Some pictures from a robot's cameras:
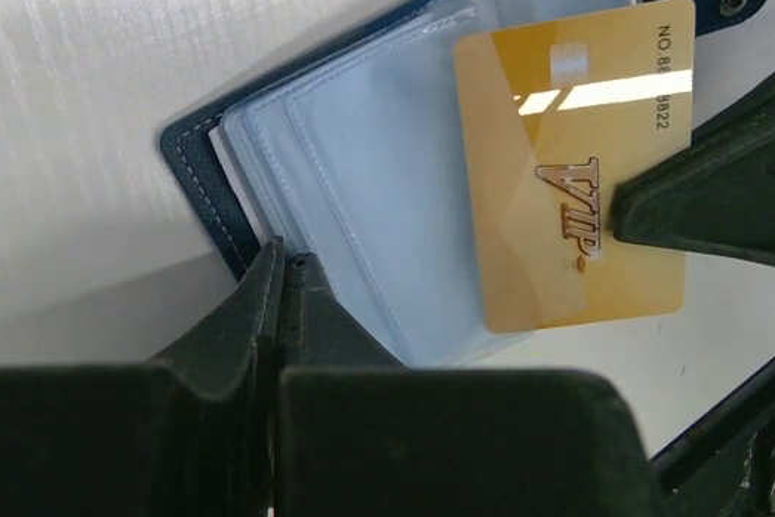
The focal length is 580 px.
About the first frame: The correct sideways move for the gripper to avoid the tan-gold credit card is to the left.
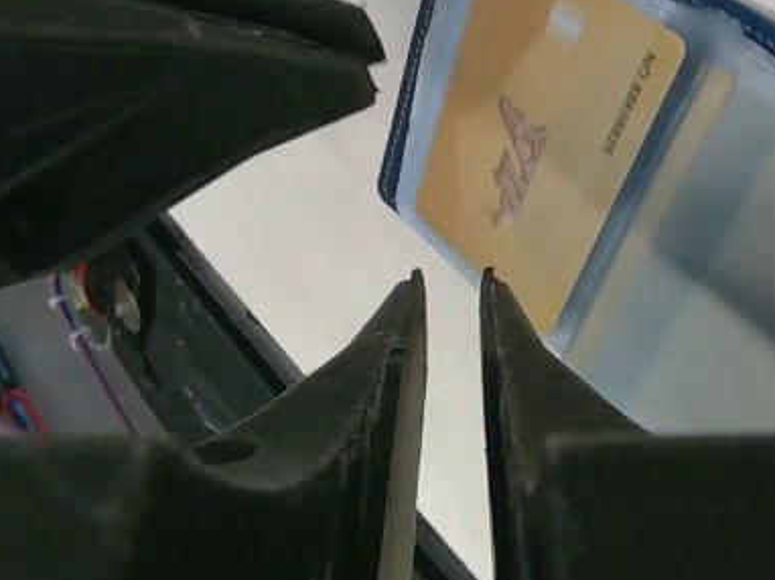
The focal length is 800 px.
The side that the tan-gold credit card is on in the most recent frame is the right.
